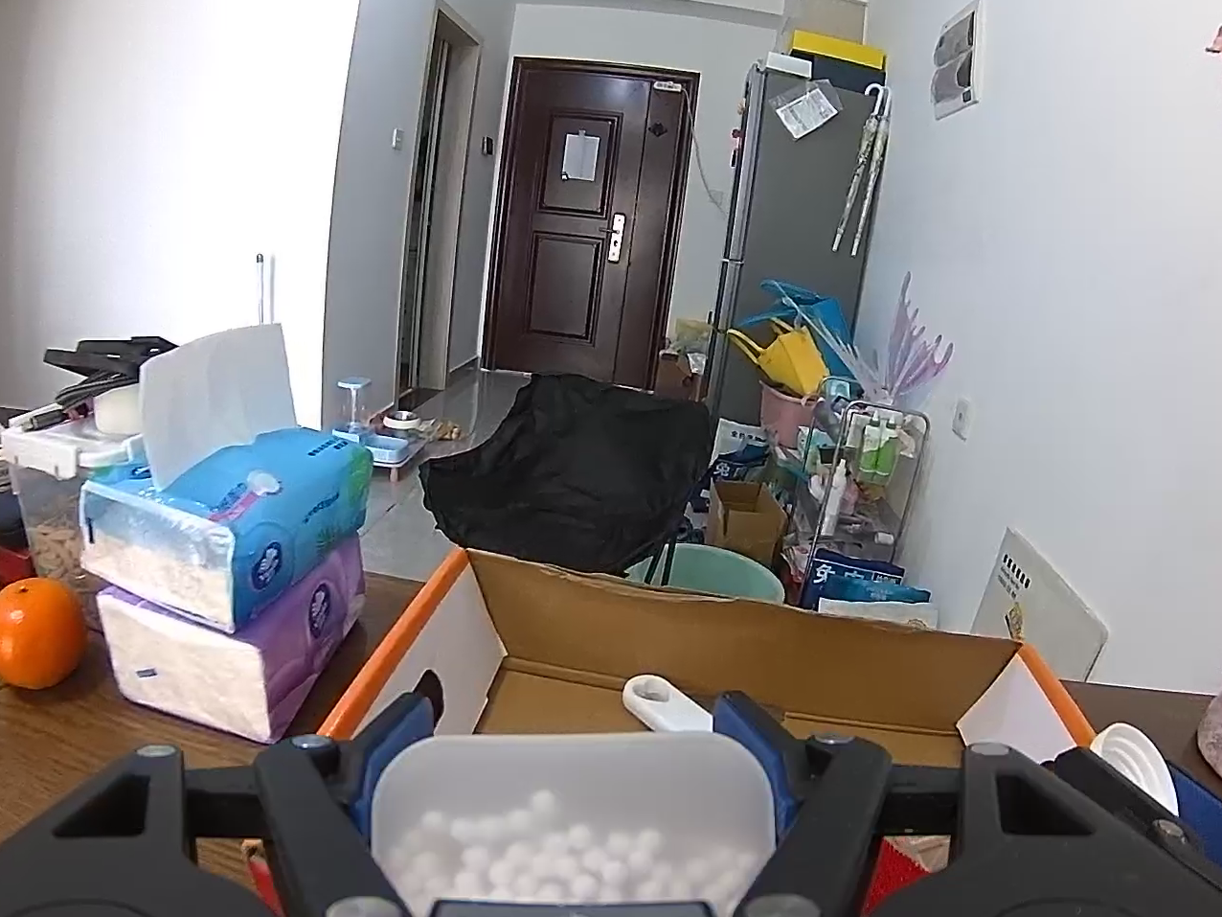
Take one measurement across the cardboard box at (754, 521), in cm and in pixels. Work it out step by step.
Real size ≈ 22.7 cm
Endpoints: (709, 509), (783, 530)
Size in pixels = √((783 - 709)² + (530 - 509)²) = 77 px
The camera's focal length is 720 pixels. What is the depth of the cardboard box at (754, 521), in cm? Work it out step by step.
Depth = focal length × real size / size in pixels = 720 × 22.7 / 77 = 212.3 cm
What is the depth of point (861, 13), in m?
2.514
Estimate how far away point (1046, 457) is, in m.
1.116
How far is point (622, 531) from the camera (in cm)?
144.4
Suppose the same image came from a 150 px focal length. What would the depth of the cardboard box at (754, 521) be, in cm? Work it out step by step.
Depth = focal length × real size / size in pixels = 150 × 22.7 / 77 = 44.2 cm
